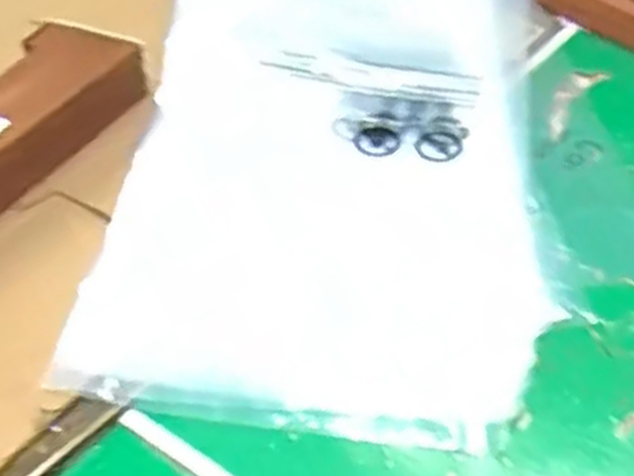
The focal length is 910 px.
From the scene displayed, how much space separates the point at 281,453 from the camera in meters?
0.484

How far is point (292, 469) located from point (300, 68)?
13.57 inches

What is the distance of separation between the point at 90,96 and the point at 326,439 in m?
0.297

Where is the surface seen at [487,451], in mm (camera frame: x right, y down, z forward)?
(89, 112, 475)

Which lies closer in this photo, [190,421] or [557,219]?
[190,421]

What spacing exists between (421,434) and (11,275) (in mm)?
282

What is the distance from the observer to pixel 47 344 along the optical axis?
53.8 centimetres

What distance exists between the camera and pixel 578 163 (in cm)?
63.6

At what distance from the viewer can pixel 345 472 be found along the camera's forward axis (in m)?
0.473

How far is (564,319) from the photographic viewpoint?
1.728ft

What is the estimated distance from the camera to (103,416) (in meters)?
0.506

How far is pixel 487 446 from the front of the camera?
47.7 cm

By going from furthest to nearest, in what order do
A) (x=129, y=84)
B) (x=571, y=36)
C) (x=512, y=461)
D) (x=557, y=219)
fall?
(x=571, y=36)
(x=129, y=84)
(x=557, y=219)
(x=512, y=461)

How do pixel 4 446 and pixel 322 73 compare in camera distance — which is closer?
pixel 4 446

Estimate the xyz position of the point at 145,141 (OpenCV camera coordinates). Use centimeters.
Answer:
(-12.5, -7.1, 67.2)

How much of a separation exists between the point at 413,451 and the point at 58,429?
0.190 m

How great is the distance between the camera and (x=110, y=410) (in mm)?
508

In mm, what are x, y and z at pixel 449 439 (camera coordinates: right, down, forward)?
(70, 107, 480)

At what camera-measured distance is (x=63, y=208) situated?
2.065 ft

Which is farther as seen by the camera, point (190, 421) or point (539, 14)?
point (539, 14)

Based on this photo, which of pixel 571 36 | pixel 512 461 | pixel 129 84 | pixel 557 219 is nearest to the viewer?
pixel 512 461

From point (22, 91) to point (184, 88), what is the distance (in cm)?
11.6

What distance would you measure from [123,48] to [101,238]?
0.502ft
